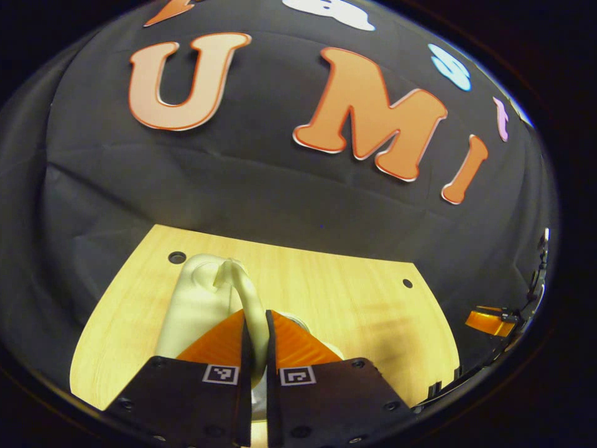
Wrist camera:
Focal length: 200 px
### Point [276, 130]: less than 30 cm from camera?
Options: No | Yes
No

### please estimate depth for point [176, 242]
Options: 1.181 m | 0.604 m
0.604 m

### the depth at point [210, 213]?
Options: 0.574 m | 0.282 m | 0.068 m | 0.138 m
0.574 m

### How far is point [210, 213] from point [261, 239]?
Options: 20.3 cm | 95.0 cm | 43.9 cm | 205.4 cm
20.3 cm

